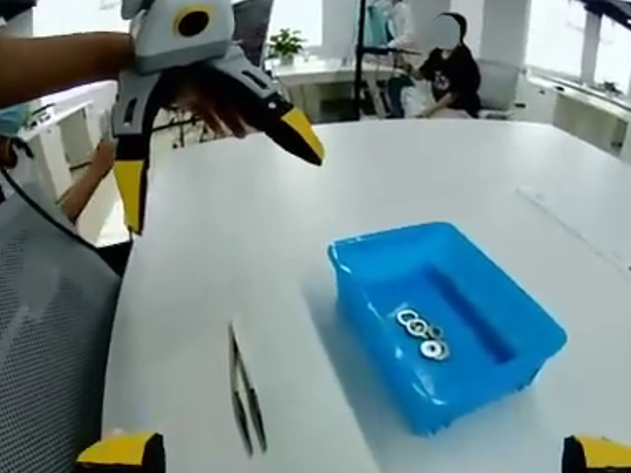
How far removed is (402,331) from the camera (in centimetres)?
26.9

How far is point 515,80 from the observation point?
1977mm

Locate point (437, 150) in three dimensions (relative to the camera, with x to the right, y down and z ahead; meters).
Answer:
(0.239, -0.180, 0.664)

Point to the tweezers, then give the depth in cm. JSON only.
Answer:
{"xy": [244, 390], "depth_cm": 23.4}

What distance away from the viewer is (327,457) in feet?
0.611

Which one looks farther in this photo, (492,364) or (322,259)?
(322,259)

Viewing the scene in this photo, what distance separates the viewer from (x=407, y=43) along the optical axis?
2370 mm

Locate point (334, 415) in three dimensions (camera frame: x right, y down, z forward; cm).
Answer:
(1.0, 11.9, 21.2)

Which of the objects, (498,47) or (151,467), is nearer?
(151,467)

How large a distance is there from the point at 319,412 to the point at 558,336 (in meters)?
0.173

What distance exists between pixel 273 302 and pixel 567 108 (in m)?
3.106

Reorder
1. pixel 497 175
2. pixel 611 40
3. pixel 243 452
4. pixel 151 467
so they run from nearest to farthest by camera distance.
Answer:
pixel 151 467 → pixel 243 452 → pixel 497 175 → pixel 611 40

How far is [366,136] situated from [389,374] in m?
0.612

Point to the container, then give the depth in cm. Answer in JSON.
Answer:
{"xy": [444, 319], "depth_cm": 27.5}

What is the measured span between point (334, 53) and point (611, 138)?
9.760ft

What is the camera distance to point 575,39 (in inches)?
131.07

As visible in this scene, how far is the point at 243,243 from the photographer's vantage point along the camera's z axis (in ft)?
1.314

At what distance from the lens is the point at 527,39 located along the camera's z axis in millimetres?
3349

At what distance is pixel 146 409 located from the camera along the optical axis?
219mm
